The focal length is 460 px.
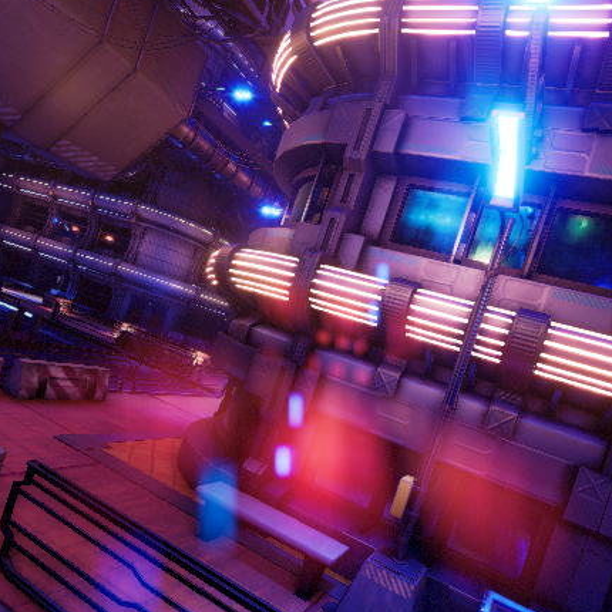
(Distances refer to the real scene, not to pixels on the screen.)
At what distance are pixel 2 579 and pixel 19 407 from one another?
653 centimetres

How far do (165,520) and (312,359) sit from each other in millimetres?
3538

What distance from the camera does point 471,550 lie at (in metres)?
6.79

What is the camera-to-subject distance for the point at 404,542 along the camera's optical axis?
18.5 ft

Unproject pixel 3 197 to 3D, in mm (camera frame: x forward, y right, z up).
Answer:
(45156, -27328, 9542)

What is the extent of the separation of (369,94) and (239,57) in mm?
41905

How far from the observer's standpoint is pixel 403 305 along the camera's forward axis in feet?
21.3

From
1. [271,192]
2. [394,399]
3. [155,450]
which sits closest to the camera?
[394,399]

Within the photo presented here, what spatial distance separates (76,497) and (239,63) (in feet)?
157

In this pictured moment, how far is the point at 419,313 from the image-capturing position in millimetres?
6471

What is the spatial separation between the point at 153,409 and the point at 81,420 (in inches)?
123

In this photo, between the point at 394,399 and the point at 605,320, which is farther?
the point at 394,399

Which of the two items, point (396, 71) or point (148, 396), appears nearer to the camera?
point (396, 71)

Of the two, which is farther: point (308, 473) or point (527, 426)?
point (308, 473)

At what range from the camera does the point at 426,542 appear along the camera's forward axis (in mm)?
6956

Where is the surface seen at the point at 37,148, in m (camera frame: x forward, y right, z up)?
(19.87, -10.59, 6.10)

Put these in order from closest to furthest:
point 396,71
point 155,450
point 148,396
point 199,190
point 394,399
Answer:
point 394,399 → point 396,71 → point 155,450 → point 148,396 → point 199,190

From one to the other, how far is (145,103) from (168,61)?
1.79m

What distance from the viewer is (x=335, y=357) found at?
779cm

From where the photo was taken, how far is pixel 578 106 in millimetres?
7068

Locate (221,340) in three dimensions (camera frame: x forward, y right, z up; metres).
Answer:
(9.72, -1.75, -0.79)

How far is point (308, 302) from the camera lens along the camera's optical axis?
7.39 meters

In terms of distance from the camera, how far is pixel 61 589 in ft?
16.2
